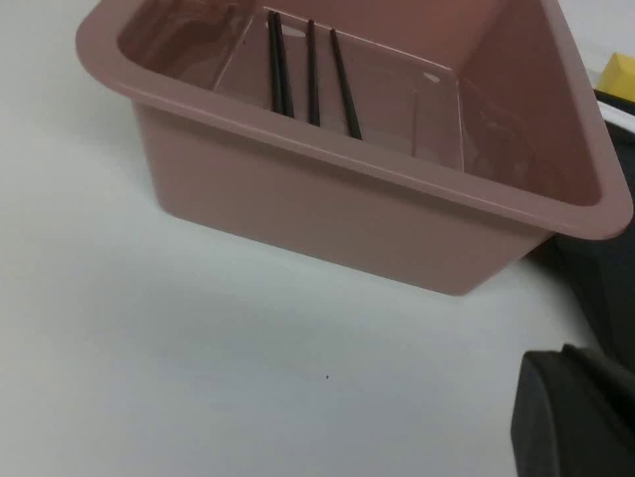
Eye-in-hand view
(1) How far away does the surface at (351,132) sit from the point where this was shot? No need to be exact.
Solution: About 37 centimetres
(2) Which is the more faraway one, the surface at (305,277) or the surface at (368,425)?
Solution: The surface at (305,277)
(3) The surface at (628,260) or the surface at (423,426): which one is farther away from the camera?
Solution: The surface at (628,260)
(4) What is the Euclidean distance between the surface at (368,425) and the box located at (333,219)? No need to be exact.
Solution: About 9 centimetres
(5) The box located at (333,219) is how far from the camera? No need to be exact.
Solution: About 26 centimetres
(6) In the actual world, the surface at (379,246) is how far from the surface at (272,216)? No need to be exact.
Solution: About 5 centimetres
(7) In this photo, does the surface at (379,246) lie less than 59 centimetres from the point the shot was taken from?
Solution: Yes
